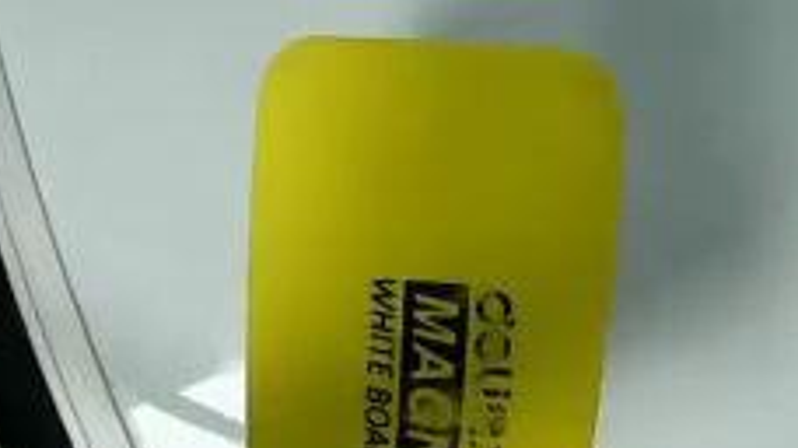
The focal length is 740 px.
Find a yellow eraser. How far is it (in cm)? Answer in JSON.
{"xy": [435, 180], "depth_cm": 8.8}
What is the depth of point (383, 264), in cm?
8.7
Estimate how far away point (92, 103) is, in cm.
18.1
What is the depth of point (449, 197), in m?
0.088
